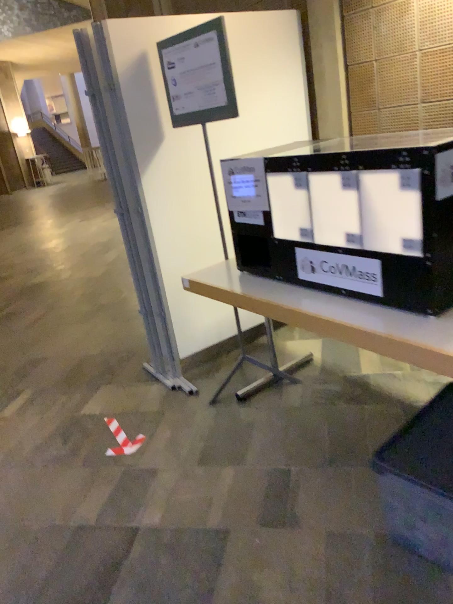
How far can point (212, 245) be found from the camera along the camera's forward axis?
2.94 m

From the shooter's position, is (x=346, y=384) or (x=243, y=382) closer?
(x=346, y=384)

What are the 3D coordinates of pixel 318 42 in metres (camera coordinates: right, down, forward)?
(0.54, -1.46, 2.89)

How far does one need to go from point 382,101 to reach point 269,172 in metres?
1.19

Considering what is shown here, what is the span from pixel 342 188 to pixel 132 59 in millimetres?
1350

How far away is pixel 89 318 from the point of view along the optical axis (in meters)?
4.38

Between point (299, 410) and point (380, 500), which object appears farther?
point (299, 410)

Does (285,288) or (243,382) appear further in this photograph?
(243,382)

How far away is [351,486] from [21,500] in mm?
1439

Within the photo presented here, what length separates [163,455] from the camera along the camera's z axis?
2361 millimetres

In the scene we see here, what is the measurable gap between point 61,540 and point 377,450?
1263mm

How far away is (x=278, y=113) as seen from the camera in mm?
2967

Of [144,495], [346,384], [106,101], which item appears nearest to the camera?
[144,495]

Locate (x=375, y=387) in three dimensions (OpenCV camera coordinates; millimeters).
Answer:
(778, 475, 2594)

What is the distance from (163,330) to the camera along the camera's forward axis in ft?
9.22

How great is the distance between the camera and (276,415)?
2.52m

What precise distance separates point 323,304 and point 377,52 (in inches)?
64.2

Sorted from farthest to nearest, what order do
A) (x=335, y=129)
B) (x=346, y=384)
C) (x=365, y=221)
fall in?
(x=335, y=129) → (x=346, y=384) → (x=365, y=221)

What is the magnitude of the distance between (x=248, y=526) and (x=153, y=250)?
1.45m

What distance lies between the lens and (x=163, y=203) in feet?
8.70

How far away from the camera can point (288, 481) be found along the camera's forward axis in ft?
6.73

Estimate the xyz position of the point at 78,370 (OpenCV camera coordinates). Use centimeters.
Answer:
(-101, 51, 343)

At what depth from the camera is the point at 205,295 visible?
2.26m
